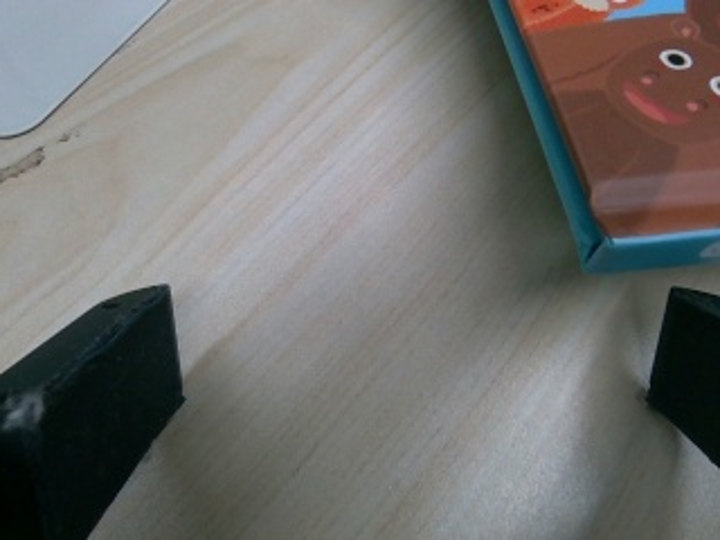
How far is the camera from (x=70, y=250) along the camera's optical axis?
11.1 cm

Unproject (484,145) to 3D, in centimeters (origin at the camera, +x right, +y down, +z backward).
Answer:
(3.2, -3.2, -12.3)

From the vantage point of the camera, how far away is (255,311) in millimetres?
104

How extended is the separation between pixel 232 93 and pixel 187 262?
52 mm

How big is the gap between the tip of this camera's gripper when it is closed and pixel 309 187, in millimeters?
37

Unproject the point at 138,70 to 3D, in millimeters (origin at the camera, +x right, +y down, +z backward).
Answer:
(-62, -56, -138)

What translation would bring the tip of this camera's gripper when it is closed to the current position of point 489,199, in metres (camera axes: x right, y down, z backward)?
(0.019, -0.024, -0.002)

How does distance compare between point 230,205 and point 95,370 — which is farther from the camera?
point 230,205

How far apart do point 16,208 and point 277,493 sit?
0.300ft

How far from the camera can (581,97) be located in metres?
0.084

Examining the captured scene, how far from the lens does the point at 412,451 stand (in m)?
0.090

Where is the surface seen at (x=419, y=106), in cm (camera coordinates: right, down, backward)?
(1.6, -4.3, -13.0)

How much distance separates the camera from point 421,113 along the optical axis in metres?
0.129

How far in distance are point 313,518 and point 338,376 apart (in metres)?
0.026

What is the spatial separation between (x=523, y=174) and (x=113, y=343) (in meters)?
0.096

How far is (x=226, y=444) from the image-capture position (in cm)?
9.2

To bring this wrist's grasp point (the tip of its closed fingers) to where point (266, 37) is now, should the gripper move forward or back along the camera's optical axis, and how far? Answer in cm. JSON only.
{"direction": "forward", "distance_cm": 3.0}

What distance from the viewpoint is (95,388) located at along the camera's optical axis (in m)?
0.063

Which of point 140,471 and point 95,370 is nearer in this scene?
point 95,370

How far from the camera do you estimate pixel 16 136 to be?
127 mm

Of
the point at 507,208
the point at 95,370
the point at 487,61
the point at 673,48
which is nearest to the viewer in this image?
the point at 95,370

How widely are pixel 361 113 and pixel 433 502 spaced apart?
0.094 m

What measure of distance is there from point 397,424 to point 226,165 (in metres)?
0.074

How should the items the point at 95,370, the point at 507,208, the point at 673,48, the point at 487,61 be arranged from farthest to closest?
the point at 487,61 > the point at 507,208 > the point at 673,48 > the point at 95,370

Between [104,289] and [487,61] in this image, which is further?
[487,61]

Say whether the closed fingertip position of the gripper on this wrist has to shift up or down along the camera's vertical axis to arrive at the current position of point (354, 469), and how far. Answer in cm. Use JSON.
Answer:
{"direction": "down", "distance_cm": 2.9}

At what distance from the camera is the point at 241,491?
0.088 meters
